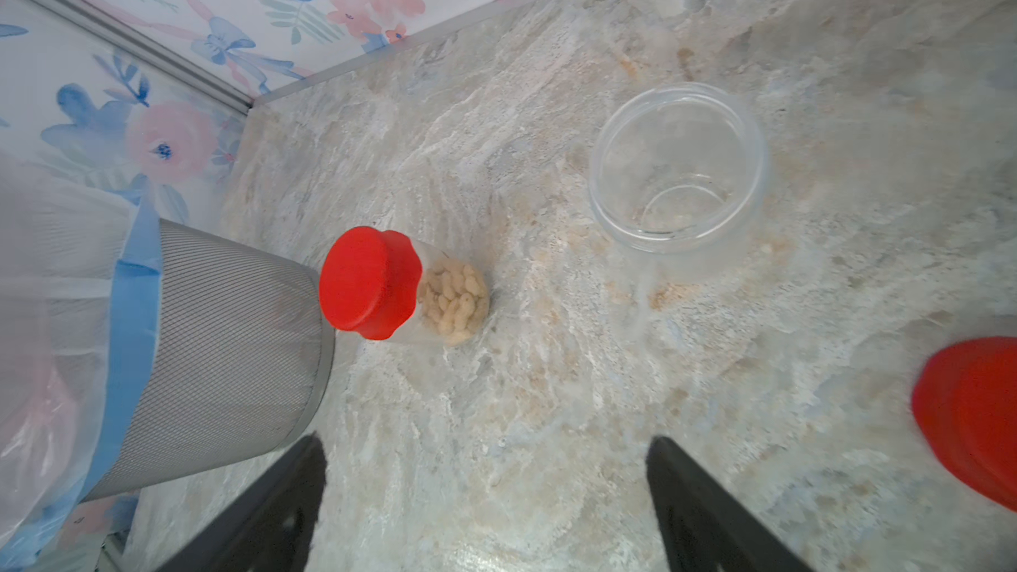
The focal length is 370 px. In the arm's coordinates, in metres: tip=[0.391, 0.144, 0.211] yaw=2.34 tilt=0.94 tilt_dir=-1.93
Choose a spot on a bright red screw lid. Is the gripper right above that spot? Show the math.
Bright red screw lid: at (395, 288)
Going straight down, the gripper lands at: (638, 415)
Error right in the picture ~ -0.114 m
Error up in the picture ~ 0.070 m
Picture right, in the arm's axes = (cos(yaw), sin(yaw)) = (cos(2.34), sin(2.34)) = (-0.696, 0.718)
Picture up, in the arm's axes = (-sin(yaw), cos(yaw)) = (-0.718, -0.696)
Move = error right * picture right + error up * picture up = -0.114 * (-0.696, 0.718) + 0.070 * (-0.718, -0.696) = (0.029, -0.131) m
New position = tip + move = (0.391, 0.144) + (0.029, -0.131) = (0.420, 0.013) m
Length of the move = sqrt(0.029**2 + (-0.131)**2) = 0.134 m
Lined up (within 0.02 m)? 0.134 >= 0.02, so no
